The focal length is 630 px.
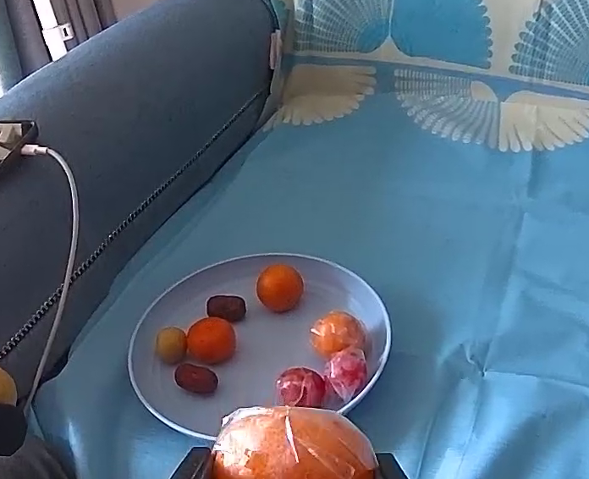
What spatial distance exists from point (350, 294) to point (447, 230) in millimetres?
140

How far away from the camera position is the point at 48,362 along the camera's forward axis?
0.48 metres

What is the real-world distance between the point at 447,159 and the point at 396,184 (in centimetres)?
7.6

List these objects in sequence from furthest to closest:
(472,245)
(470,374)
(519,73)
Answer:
1. (519,73)
2. (472,245)
3. (470,374)

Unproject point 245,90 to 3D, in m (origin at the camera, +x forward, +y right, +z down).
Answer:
(0.800, -0.062, -0.192)

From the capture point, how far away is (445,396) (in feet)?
1.44

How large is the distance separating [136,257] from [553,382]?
39.5cm

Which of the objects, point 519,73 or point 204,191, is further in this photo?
point 519,73

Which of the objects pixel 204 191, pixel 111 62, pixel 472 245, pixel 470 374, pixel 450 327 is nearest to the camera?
pixel 470 374

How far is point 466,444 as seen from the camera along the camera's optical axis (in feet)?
1.31

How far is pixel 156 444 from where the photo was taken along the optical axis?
43.2 cm

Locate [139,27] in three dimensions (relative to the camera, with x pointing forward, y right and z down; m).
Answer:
(0.723, -0.185, -0.259)

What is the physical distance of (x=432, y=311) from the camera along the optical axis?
51.2cm

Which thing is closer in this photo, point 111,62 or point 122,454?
point 122,454

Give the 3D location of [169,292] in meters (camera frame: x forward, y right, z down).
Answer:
(0.527, -0.105, 0.043)

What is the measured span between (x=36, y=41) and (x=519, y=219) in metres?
0.91

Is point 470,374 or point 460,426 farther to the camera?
point 470,374

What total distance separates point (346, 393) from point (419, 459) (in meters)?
0.07

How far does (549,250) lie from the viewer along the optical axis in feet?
1.81

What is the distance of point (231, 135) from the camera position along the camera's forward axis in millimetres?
777

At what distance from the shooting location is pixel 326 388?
0.44 meters

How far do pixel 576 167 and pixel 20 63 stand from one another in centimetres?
95.2

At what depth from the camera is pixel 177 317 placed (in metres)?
0.52
